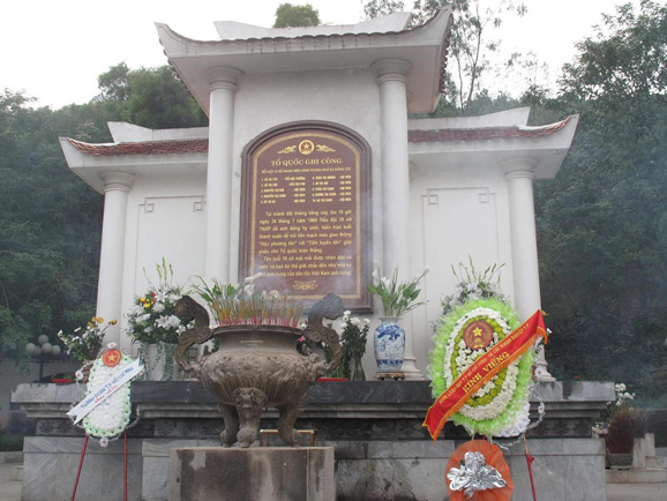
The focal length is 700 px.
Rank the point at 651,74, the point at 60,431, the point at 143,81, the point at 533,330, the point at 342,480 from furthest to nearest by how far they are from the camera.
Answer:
the point at 143,81 → the point at 651,74 → the point at 60,431 → the point at 342,480 → the point at 533,330

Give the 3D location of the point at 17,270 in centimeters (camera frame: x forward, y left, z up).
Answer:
(1758, 799, -51)

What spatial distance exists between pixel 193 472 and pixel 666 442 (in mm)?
18469

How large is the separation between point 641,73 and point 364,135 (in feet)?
41.3

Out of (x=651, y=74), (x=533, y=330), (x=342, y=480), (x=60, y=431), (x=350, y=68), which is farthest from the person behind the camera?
(x=651, y=74)

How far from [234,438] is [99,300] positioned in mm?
5568

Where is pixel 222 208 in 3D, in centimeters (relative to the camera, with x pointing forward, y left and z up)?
(894, 142, 54)

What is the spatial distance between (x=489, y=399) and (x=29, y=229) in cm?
1617

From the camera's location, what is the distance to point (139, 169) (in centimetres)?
1023

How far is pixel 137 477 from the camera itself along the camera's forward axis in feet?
24.6

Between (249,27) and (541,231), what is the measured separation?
41.3 ft

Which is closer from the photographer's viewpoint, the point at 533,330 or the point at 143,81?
the point at 533,330

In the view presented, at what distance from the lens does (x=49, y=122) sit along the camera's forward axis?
21312 mm

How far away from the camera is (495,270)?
964 centimetres

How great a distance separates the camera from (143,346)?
28.0ft

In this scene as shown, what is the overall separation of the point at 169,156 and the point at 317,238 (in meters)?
2.81

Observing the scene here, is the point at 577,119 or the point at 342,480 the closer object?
the point at 342,480

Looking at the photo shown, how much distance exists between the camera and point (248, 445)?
16.1 feet

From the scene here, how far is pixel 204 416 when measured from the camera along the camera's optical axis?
7.10 metres

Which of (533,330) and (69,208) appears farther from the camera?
(69,208)

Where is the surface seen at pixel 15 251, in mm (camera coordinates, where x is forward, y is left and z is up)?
(18473, 8448, -15)

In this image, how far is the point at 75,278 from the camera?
62.9 ft

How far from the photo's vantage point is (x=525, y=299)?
9.40 m
